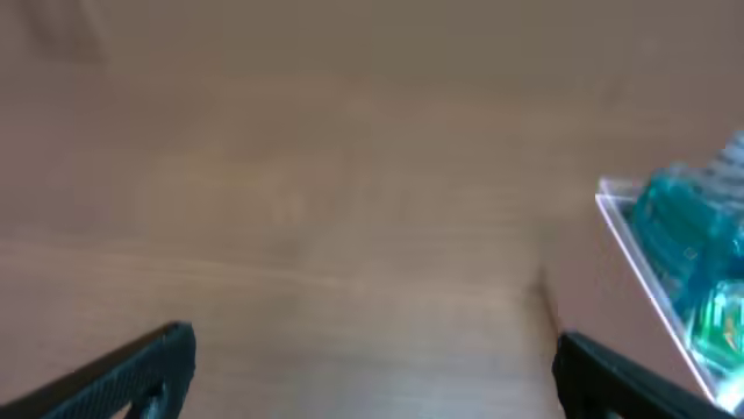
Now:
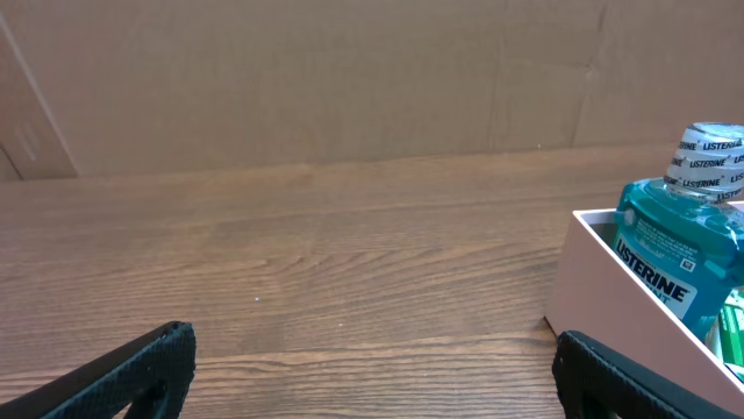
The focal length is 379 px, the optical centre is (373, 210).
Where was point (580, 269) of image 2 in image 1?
[586, 241]
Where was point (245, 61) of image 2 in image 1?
out of view
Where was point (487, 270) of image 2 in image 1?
[494, 225]
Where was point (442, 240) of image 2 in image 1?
[454, 189]
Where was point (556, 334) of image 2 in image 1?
[548, 294]
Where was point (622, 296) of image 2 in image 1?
[621, 273]
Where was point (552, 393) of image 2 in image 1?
[536, 346]
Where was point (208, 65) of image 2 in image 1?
out of view
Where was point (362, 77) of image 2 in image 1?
out of view
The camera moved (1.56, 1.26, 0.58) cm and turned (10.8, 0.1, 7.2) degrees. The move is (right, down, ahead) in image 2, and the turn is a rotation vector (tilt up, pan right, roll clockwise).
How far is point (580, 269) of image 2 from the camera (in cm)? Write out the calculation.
Same point in image 1: (586, 241)
Lens distortion: small
Without the rotation = (586, 241) rotated by (-10.8, -0.1, -7.2) degrees = (598, 287)
Parallax in x = 598 − 580 = 18 px
Pixels from centre = 598 − 373 = 225 px
Depth = (focal length × move right − pixels from centre × move ahead) ÷ parallax = (379 × 1.56 − 225 × 0.58) ÷ 18 = (591.24 − 130.5) ÷ 18 = 460.74 ÷ 18 = 25.6 cm
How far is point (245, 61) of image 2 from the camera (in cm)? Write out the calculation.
Same point in image 1: out of view, so can't triangulate
Depth by eye ≈ 52.4 cm
